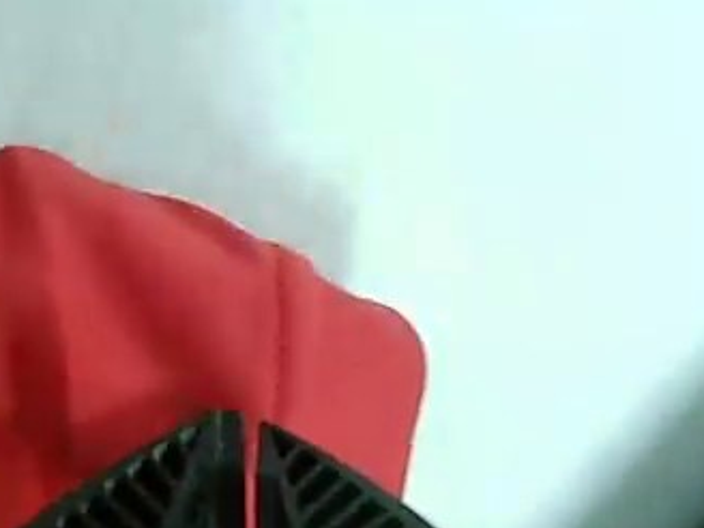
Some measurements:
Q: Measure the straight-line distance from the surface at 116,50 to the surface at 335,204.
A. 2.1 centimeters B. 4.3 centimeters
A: B
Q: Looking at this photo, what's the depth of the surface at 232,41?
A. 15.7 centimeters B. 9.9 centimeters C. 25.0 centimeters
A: A
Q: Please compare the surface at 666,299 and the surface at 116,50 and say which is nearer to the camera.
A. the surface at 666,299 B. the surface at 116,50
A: B
